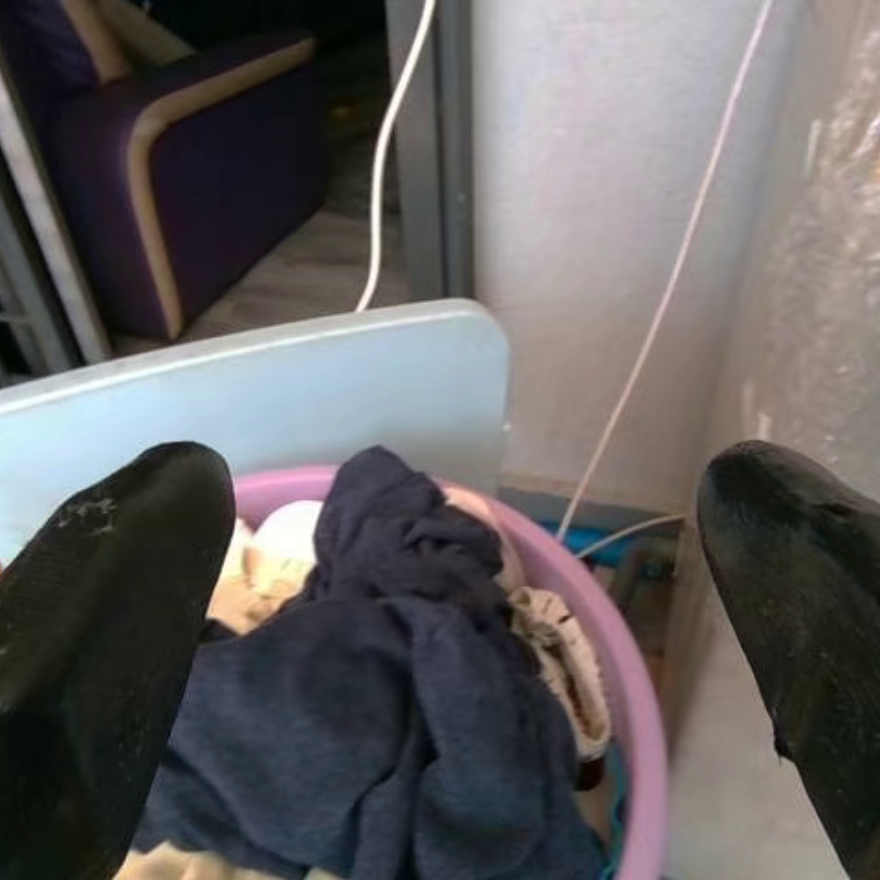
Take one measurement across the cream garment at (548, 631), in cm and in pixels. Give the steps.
True size ≈ 15.7 cm
Opposite edges: (476, 495), (606, 741)
Size in pixels = sqrt((606 - 476)^2 + (741 - 495)^2) = 278 px
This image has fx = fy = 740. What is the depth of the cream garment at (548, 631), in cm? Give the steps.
Distance = focal length * true size / size in pixels = 740 * 15.7 / 278 = 41.8 cm
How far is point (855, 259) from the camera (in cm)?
33.5
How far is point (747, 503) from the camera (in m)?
0.09
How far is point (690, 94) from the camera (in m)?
0.82
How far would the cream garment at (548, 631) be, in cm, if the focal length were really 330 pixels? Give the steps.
Distance = focal length * true size / size in pixels = 330 * 15.7 / 278 = 18.6 cm
